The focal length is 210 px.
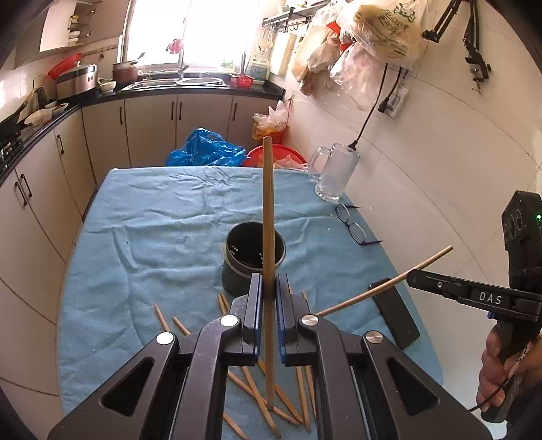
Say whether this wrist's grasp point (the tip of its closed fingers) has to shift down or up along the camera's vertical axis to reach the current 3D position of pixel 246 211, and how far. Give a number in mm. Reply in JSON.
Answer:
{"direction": "up", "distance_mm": 67}

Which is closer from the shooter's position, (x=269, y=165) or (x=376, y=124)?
(x=269, y=165)

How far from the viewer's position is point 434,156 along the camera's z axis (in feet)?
1.380

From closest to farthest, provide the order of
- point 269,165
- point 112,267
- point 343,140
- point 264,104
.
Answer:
point 269,165 < point 112,267 < point 343,140 < point 264,104

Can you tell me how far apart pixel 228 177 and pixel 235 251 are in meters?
0.297

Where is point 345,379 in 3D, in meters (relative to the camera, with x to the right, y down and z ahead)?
(0.023, 0.046, 0.047)

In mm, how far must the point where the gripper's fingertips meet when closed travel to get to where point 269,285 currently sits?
18

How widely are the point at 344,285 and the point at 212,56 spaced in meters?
1.934

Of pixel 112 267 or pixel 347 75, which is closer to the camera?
pixel 112 267

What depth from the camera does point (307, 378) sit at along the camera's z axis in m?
0.240

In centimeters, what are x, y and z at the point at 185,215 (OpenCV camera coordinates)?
(-17.5, -2.2, 40.8)

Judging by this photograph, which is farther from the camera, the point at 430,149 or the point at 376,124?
the point at 376,124

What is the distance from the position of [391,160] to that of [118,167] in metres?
1.685

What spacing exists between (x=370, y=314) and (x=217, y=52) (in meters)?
2.019

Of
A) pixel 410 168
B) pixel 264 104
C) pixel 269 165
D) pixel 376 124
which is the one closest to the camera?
pixel 269 165

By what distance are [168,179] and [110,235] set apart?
0.212 metres

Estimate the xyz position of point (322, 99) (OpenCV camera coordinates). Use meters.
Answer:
(0.255, -0.611, 0.854)

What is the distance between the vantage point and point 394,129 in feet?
1.752

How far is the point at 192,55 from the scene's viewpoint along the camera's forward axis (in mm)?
1236

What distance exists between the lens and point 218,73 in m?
1.368

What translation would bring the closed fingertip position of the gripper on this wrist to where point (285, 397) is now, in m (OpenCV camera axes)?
(0.021, 0.199, 0.081)

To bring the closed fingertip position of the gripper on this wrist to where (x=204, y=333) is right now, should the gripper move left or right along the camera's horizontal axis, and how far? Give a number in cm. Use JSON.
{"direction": "left", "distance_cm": 2.5}

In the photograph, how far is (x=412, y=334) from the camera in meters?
0.314

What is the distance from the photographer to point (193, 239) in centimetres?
37.2

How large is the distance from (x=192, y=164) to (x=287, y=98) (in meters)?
0.818

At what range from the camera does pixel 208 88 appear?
1066 millimetres

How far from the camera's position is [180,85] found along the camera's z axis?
1.050m
